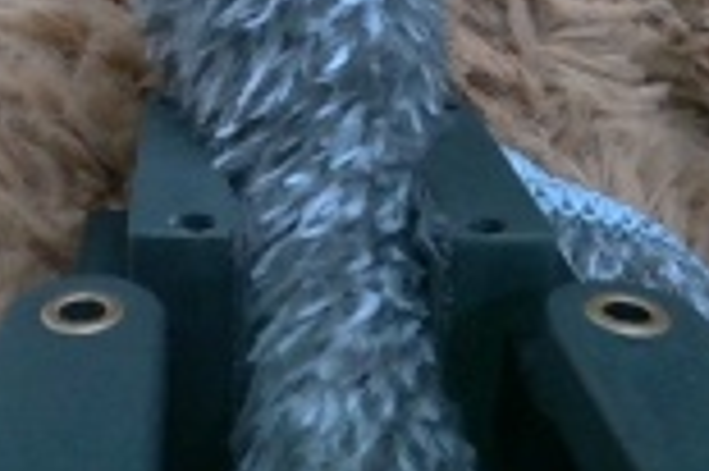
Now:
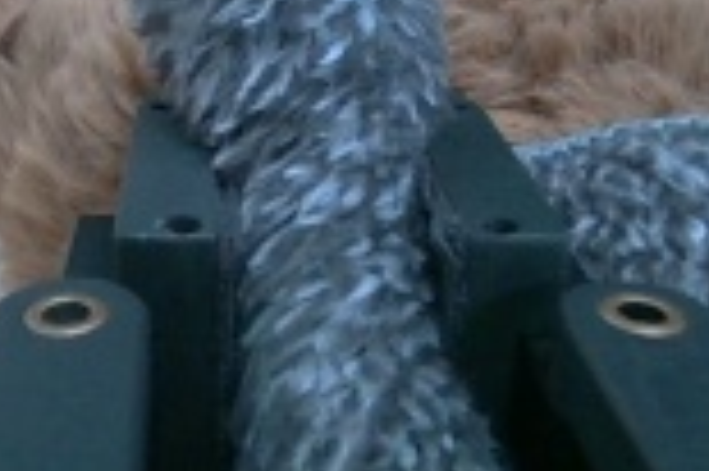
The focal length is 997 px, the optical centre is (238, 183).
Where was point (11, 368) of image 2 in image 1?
on the gripper
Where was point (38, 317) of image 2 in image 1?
on the gripper
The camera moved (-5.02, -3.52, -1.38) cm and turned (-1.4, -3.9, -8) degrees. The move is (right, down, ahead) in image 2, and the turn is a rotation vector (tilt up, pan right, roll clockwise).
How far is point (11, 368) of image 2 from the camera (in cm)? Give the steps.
In image 1: it moves with the camera, so can't triangulate
Depth ≈ 7.1 cm
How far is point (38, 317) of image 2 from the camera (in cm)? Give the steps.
In image 1: it moves with the camera, so can't triangulate
Depth ≈ 7.8 cm
